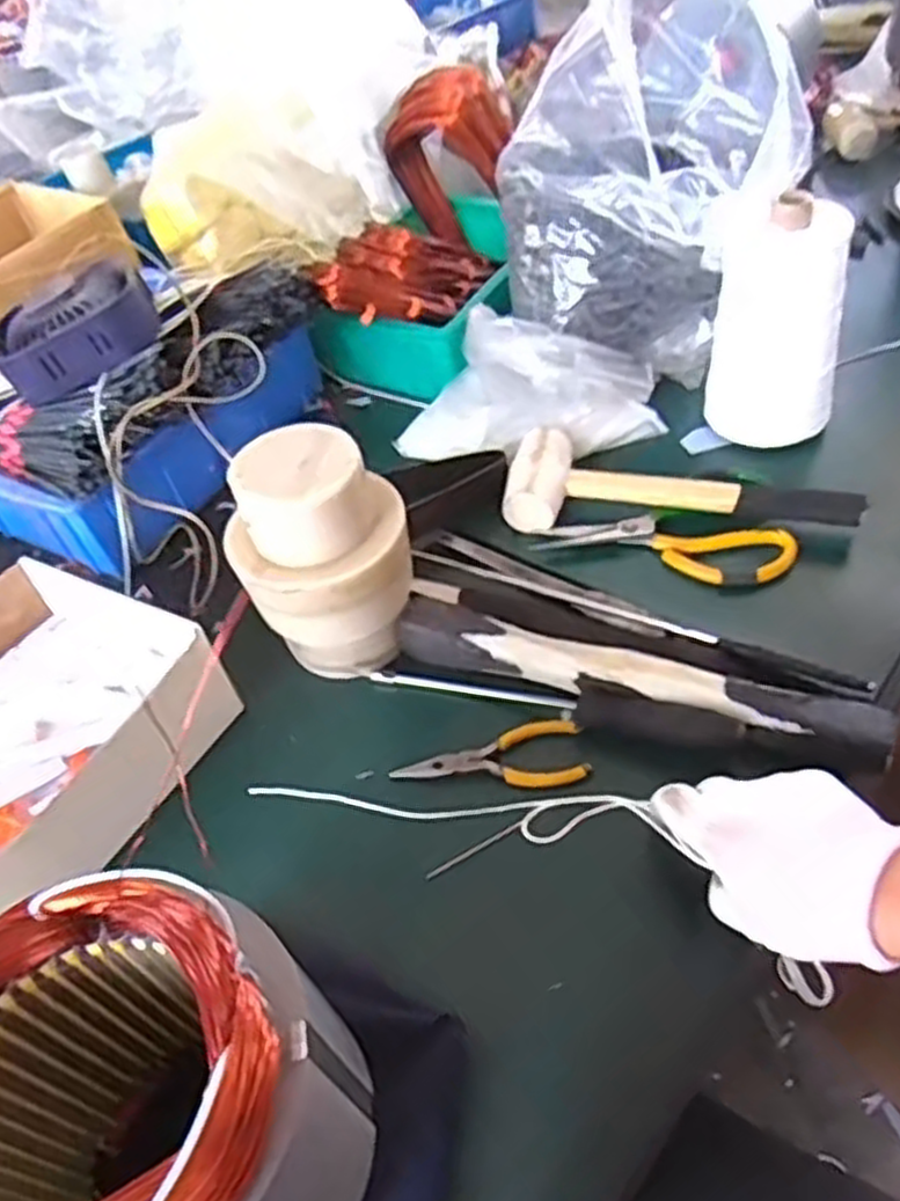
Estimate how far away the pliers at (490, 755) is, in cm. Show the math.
Edges: (390, 779), (580, 732)
True size across the view ≈ 12.2 cm
Apparent size = √((580 − 390)² + (779 − 732)²) = 196 px
Focal length ≈ 890 px
Distance = focal length × true size ÷ apparent size = 890 × 12.2 ÷ 196 = 55.4 cm
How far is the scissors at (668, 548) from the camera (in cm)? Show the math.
Edges: (540, 539), (798, 561)
True size across the view ≈ 19.2 cm
Apparent size = √((798 − 540)² + (561 − 539)²) = 259 px
Distance = focal length × true size ÷ apparent size = 890 × 19.2 ÷ 259 = 66.0 cm
